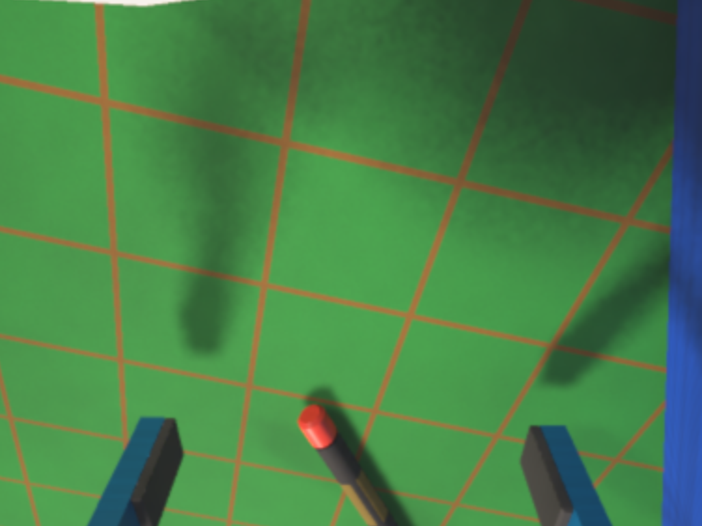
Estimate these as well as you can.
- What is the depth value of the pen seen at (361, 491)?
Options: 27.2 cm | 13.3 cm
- 13.3 cm
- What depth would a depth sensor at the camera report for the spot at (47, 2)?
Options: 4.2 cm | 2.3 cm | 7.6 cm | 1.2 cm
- 7.6 cm
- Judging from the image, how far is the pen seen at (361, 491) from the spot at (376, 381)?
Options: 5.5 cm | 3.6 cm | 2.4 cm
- 3.6 cm
